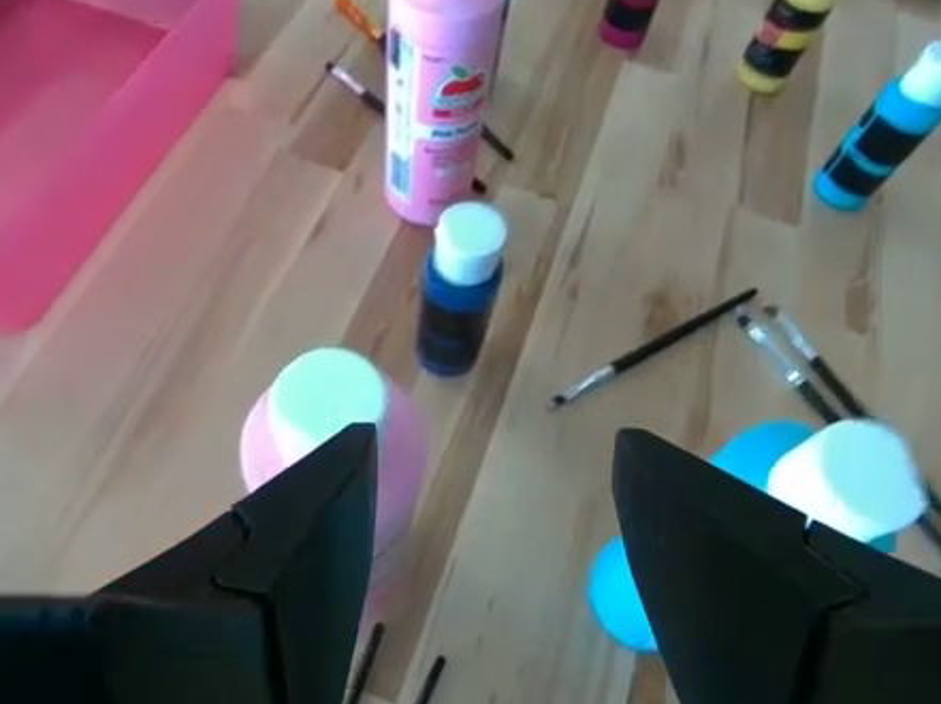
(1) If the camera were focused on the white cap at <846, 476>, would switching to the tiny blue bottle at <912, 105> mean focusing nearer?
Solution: No
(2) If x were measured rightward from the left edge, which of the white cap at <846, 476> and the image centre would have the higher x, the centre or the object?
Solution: The object
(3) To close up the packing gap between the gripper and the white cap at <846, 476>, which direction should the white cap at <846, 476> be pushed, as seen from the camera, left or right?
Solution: Left
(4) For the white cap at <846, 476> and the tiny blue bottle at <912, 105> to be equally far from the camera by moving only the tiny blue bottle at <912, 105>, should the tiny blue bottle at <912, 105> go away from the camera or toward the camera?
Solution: Toward the camera
